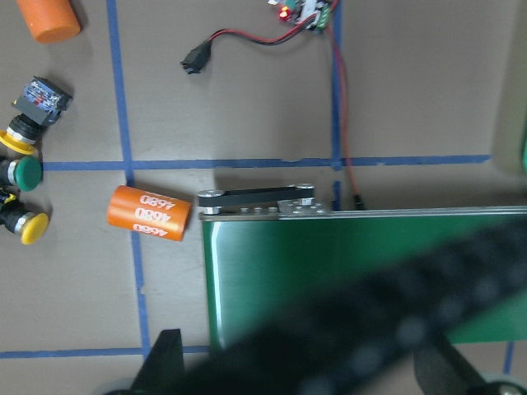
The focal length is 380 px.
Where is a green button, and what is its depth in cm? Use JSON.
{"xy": [28, 170], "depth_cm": 41.3}
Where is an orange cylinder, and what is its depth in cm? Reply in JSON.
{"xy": [137, 210], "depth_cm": 40.6}
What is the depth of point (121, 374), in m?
0.493
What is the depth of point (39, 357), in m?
0.483
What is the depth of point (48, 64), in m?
0.415
